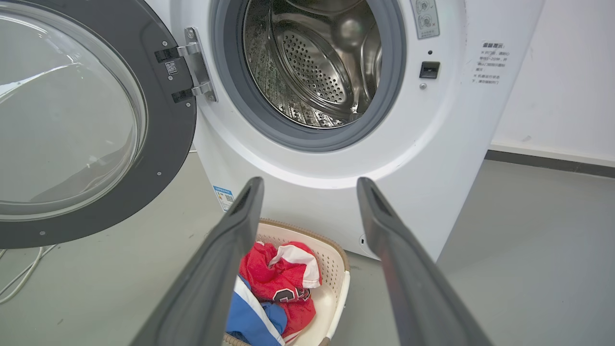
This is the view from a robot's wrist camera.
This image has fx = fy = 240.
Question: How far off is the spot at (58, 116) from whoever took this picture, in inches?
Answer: About 13.4 in.

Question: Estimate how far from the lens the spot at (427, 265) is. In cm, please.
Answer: Its depth is about 6.9 cm.

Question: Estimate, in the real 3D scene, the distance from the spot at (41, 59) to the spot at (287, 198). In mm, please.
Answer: It's about 473 mm.

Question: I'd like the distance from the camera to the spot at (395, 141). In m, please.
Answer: The depth is 0.399 m.

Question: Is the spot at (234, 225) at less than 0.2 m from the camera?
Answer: yes

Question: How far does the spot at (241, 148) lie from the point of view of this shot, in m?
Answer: Depth: 0.556 m.

